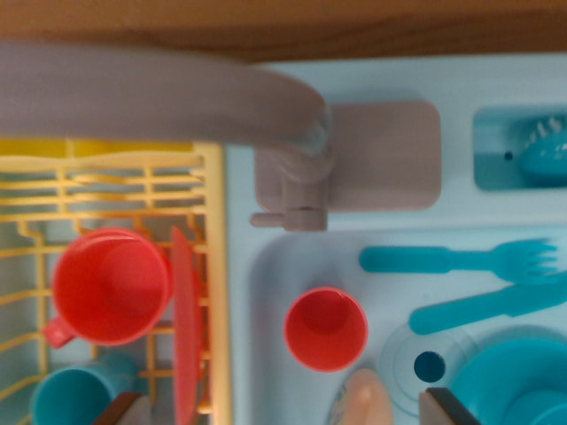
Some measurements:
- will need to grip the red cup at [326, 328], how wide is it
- Roughly 4.1cm.
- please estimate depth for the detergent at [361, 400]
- Roughly 27.5cm.
